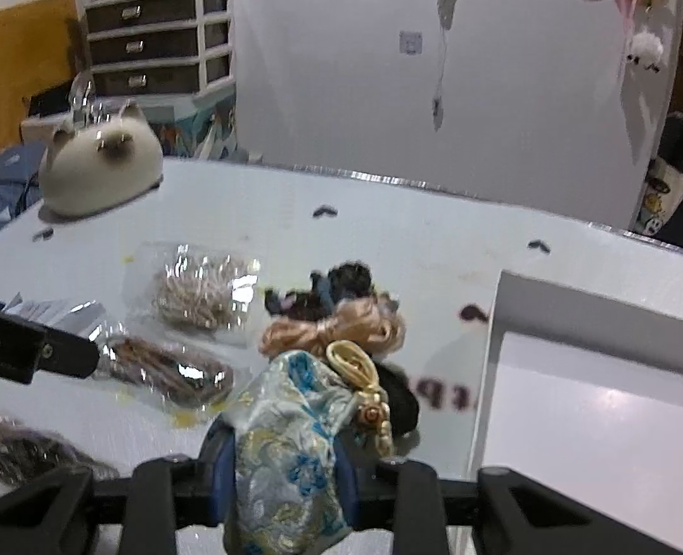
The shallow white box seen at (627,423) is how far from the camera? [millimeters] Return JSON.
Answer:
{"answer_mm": 313}
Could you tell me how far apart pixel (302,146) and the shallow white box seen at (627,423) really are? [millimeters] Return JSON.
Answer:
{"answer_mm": 1149}
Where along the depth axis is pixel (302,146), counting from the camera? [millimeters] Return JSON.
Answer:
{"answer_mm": 1300}
